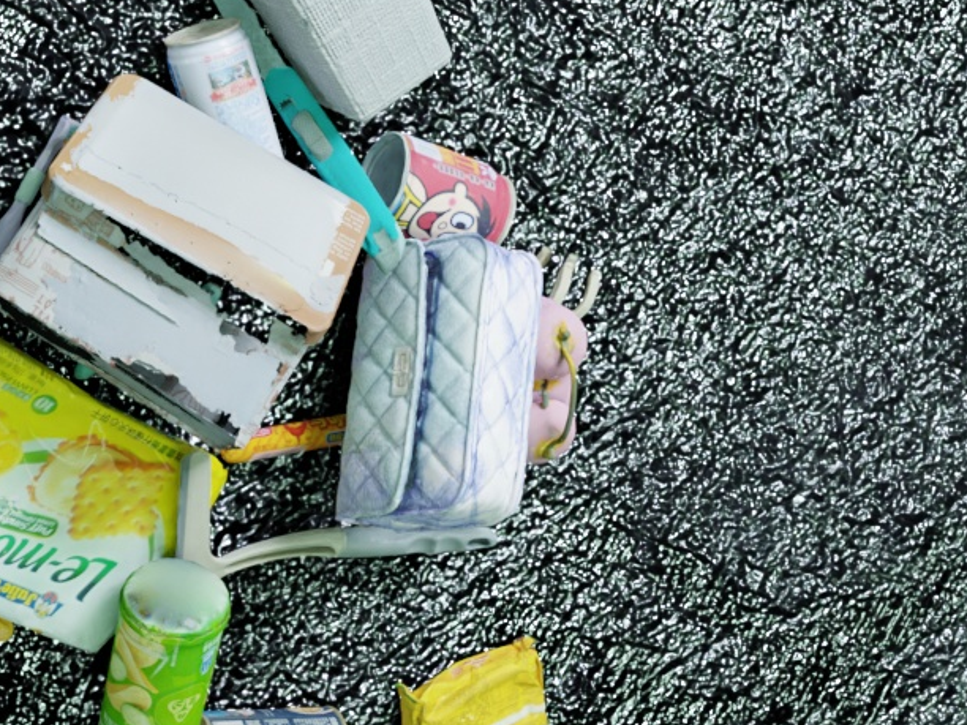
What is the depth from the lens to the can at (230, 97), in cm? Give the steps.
Opposite edges: (233, 18), (274, 157)
Actual span parallel to the image plane: about 9.2 cm
Span in pixels = sqrt((274 - 233)^2 + (157 - 18)^2) = 145 px
Focal length: about 1450 px
Distance from the camera = focal length * actual span / span in pixels = 1450 * 9.2 / 145 = 92.0 cm
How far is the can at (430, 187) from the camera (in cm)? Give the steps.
Opposite edges: (362, 162), (514, 215)
Actual span parallel to the image plane: about 11.0 cm
Span in pixels = sqrt((514 - 362)^2 + (215 - 162)^2) = 161 px
Distance from the camera = focal length * actual span / span in pixels = 1450 * 11.0 / 161 = 99.1 cm
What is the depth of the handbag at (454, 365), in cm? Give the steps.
Opposite edges: (458, 234), (425, 530)
Actual span parallel to the image plane: about 19.6 cm
Span in pixels = sqrt((458 - 425)^2 + (530 - 234)^2) = 298 px
Distance from the camera = focal length * actual span / span in pixels = 1450 * 19.6 / 298 = 95.4 cm
